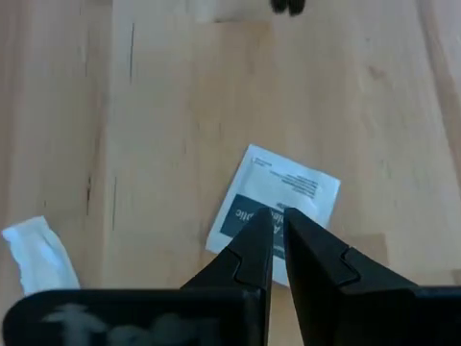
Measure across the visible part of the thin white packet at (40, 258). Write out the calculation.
Physical size ≈ 2.1 cm
Edge pixels: (18, 267), (64, 249)
Size in the image = sqrt((64 - 18)^2 + (267 - 249)^2) = 49 px
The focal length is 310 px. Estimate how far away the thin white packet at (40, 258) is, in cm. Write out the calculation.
Distance from the camera = focal length * physical size / size in the image = 310 * 2.1 / 49 = 13.3 cm
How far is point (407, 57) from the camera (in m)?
0.176
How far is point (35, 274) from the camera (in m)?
0.138
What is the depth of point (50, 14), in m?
0.171
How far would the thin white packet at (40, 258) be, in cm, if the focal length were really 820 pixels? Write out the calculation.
Distance from the camera = focal length * physical size / size in the image = 820 * 2.1 / 49 = 35.1 cm
